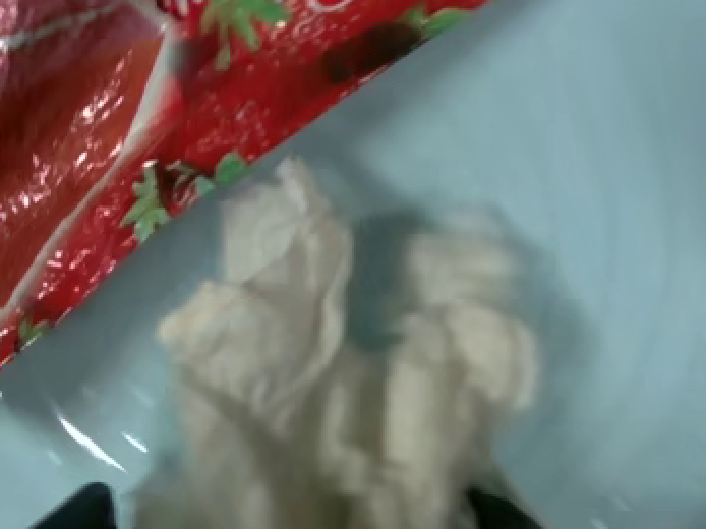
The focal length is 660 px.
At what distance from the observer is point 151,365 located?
0.305 feet

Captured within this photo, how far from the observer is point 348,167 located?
84mm

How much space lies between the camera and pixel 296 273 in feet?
0.274

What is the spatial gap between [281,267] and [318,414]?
0.063ft

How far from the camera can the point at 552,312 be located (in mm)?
86

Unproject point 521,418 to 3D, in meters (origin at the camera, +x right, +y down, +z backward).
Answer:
(0.022, 0.020, -0.089)

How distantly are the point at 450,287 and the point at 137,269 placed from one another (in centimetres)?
4.2

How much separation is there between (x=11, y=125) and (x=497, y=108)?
0.058 m

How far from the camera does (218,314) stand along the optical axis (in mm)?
84

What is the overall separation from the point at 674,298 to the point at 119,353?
7.4cm

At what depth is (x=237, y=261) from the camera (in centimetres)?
8.6

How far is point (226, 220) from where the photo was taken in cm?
8.6

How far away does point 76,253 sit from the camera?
7.8 cm

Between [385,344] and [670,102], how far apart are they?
0.044 meters

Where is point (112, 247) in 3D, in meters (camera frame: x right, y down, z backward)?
(-0.029, -0.002, -0.076)

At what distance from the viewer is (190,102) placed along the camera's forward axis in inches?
3.03

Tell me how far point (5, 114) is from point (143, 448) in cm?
5.1

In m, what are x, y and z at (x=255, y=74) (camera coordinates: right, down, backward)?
(-0.012, -0.022, -0.077)
